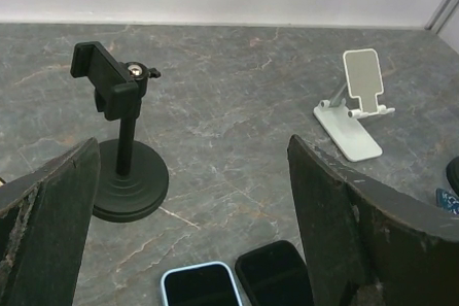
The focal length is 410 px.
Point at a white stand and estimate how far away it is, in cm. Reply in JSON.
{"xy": [355, 142], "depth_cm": 60.6}
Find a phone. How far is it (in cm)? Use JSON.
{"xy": [203, 304], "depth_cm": 39.0}
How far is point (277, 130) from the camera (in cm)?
60.4
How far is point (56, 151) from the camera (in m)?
0.50
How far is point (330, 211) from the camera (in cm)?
10.3
